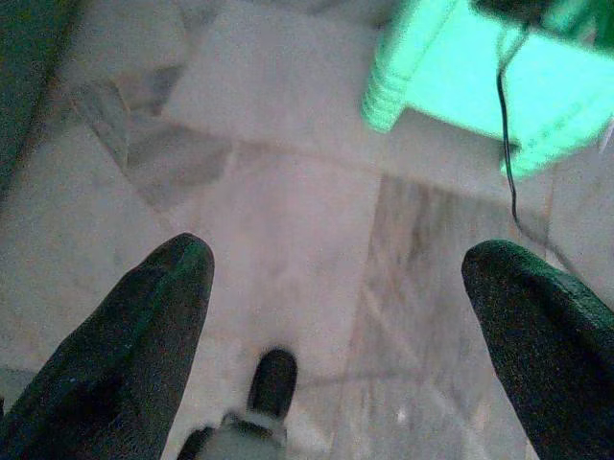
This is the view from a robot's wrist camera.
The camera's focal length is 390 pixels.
distance camera pixel [165, 314]
Round it. Reply in plain English.
Answer:
The distance from the camera to pixel [165, 314] is 7 centimeters.
Taking 40 centimeters as the threshold, is pixel [3, 287] beyond it from the camera? Return a boolean.
Answer:
True
What depth does the camera see the mint stool near [469, 87] at? Round it. Reply in plain English.
Answer:
The camera sees the mint stool near [469, 87] at a depth of 54 centimeters.
Depth to pixel [575, 433], please. Round it. Reply in plain English.
Answer:
The depth of pixel [575, 433] is 7 centimeters.
pixel [470, 88] further than 30 centimeters from cam
Return a boolean.
Answer:
True
